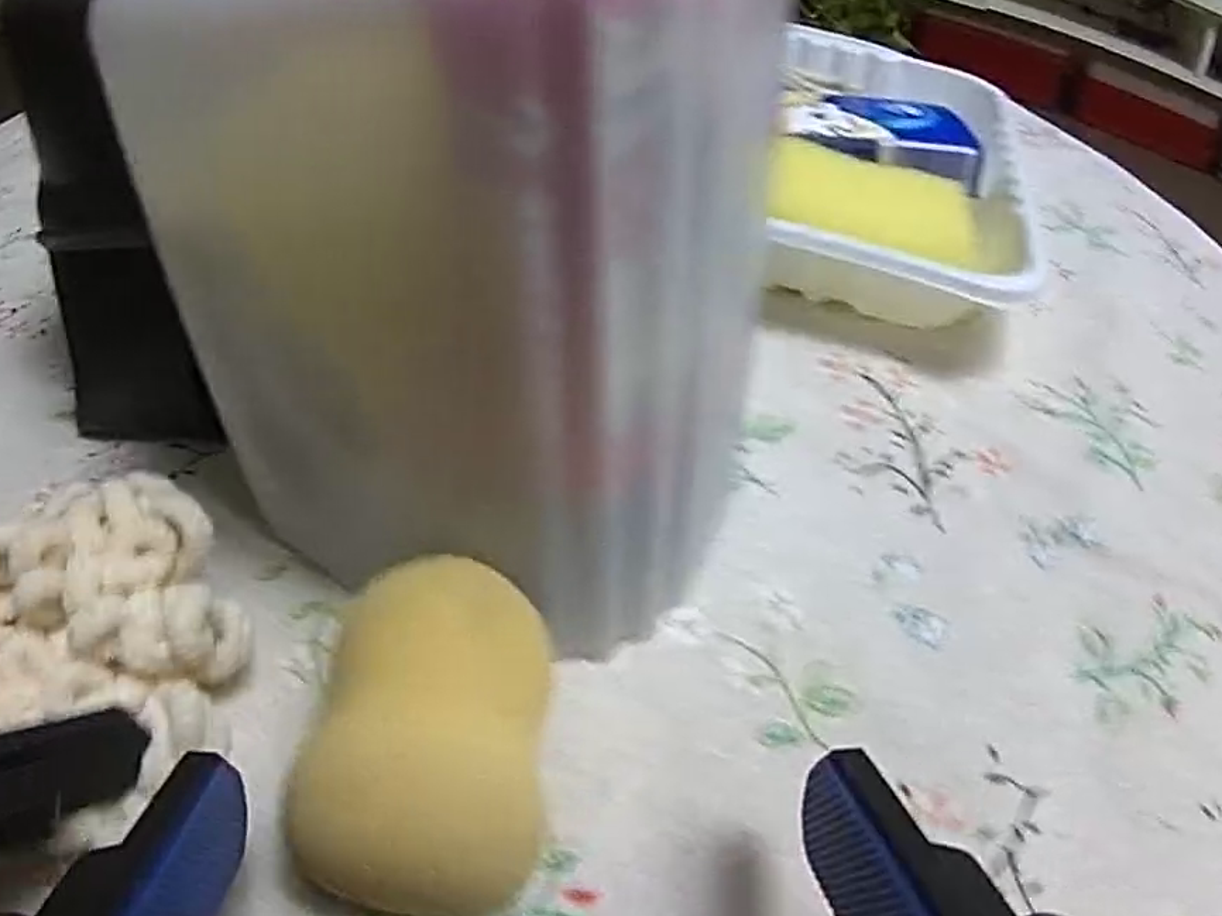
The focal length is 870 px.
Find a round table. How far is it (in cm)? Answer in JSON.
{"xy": [1152, 542], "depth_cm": 17.5}
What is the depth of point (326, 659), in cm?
16.7
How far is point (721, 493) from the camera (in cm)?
17.6
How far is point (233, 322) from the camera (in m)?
0.14
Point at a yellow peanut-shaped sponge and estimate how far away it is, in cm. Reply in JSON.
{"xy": [426, 755], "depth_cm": 11.5}
